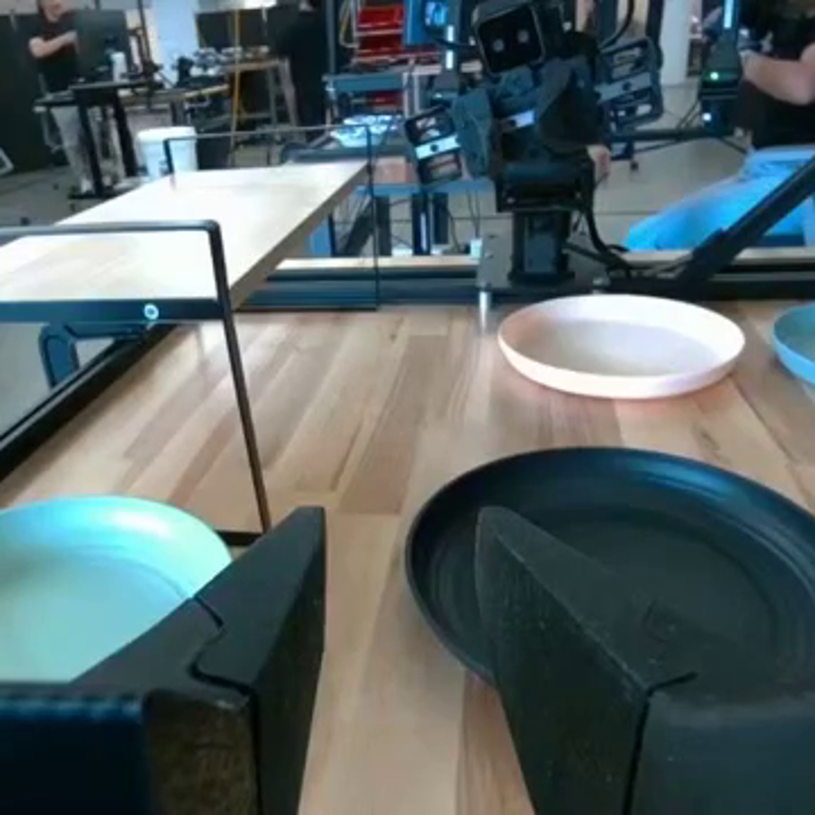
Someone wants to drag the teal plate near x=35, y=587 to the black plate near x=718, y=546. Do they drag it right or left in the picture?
right
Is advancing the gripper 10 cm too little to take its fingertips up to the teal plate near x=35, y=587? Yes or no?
yes
